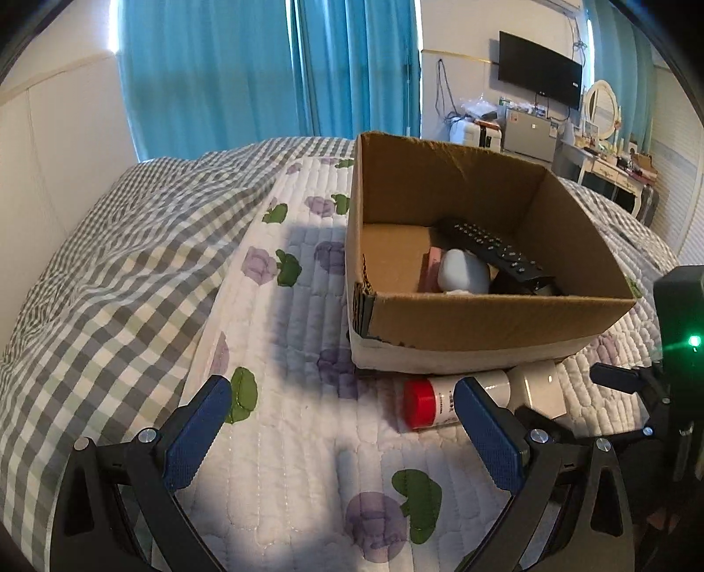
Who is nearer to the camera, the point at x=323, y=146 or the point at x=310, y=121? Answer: point at x=323, y=146
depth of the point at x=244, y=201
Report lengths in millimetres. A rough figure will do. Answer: 280
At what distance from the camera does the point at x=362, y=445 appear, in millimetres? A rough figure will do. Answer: 158
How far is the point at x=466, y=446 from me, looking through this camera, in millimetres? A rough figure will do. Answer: 156
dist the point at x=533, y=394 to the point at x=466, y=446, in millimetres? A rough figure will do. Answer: 66
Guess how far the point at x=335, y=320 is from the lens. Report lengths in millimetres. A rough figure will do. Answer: 217
